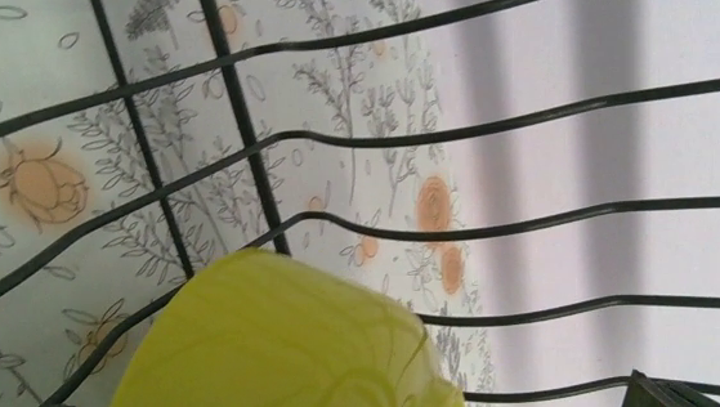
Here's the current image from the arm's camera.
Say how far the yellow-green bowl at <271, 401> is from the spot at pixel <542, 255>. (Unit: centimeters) 27.1 cm
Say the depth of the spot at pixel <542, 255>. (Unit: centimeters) 32.6 cm
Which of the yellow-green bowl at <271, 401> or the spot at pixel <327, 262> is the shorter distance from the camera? the yellow-green bowl at <271, 401>
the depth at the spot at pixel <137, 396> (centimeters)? 8.7 cm
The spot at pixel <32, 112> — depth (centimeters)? 13.5 cm
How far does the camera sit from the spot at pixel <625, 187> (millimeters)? 279 mm
